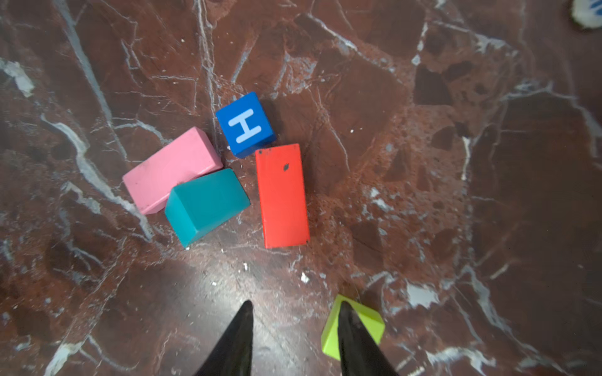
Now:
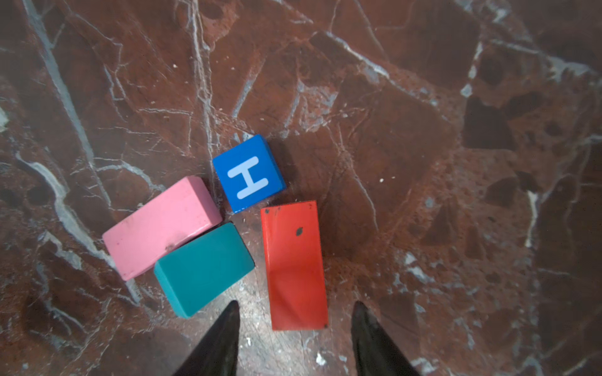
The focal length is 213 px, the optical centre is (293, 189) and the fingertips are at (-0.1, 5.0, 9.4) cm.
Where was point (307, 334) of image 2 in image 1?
[293, 257]
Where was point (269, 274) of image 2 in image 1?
[262, 202]
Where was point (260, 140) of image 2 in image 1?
[255, 96]
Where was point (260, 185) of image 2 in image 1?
[254, 131]
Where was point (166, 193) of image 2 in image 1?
[177, 140]
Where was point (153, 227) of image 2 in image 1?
[165, 168]
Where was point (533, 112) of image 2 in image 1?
[465, 76]
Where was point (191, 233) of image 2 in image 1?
[198, 172]
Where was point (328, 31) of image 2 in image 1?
[309, 13]
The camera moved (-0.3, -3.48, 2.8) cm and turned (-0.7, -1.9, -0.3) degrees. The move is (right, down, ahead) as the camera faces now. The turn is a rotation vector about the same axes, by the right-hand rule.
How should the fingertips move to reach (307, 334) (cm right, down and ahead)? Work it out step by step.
In image 1: (293, 257)
Lens distortion: small
With the camera's turn undone = (293, 257) rotated by (0.7, 1.9, 0.3) degrees = (300, 254)
Disparity in y = 254 - 334 = -80 px
Pixels from centre = 254 - 189 = 65 px
Depth = (focal length * move down - pixels from centre * move ahead) / disparity = (213 * (-3.48) - 65 * 2.8) / (-80) = (-741.24 - 182) / (-80) = -923.24 / (-80) = 11.5 cm
Right of the camera: about 0.7 cm
Down from the camera: about 7.4 cm
Offset = (right, down, depth) - fingertips = (0.7, 7.4, 11.5) - (-0.1, 5.0, 9.4) = (0.8, 2.4, 2.1) cm
Would closing now pinch that exact spot? no
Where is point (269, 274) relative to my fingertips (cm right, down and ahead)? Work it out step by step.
In image 1: (262, 202)
Lens distortion: small
With the camera's turn undone = (262, 202) rotated by (0.7, 1.9, 0.3) degrees = (269, 199)
Disparity in y = 199 - 274 = -75 px
Pixels from centre = 199 - 189 = 10 px
Depth = (focal length * move down - pixels from centre * move ahead) / disparity = (213 * (-3.48) - 10 * 2.8) / (-75) = (-741.24 - 28) / (-75) = -769.24 / (-75) = 10.3 cm
Right of the camera: about -1.2 cm
Down from the camera: about 3.9 cm
Offset = (right, down, depth) - fingertips = (-1.2, 3.9, 10.3) - (-0.1, 5.0, 9.4) = (-1.1, -1.1, 0.9) cm
Would closing now pinch that exact spot? maybe
